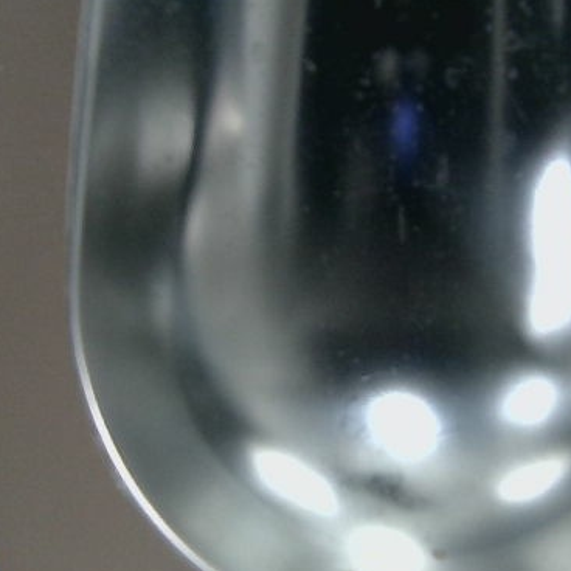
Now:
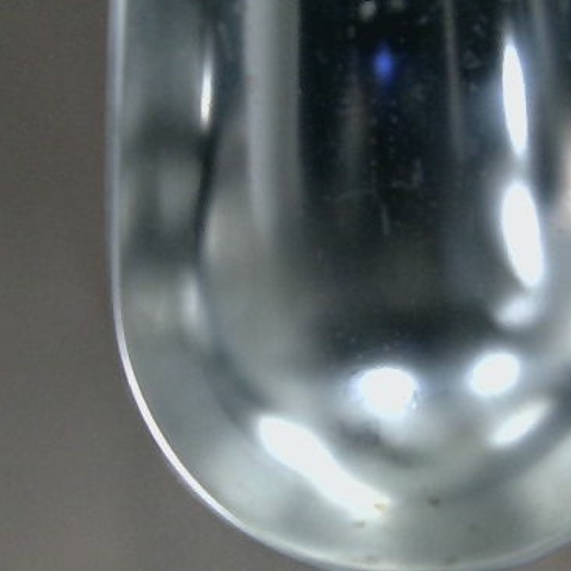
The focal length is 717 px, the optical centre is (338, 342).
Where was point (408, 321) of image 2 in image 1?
moved
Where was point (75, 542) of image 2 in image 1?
out of view
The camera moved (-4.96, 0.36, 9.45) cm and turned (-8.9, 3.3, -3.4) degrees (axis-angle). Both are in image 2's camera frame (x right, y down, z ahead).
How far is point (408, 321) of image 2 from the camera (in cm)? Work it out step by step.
Match in image 1: it moved, so can't triangulate
Depth: about 14.1 cm
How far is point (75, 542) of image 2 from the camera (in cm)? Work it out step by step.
Match in image 1: out of view, so can't triangulate
Depth: about 19.1 cm
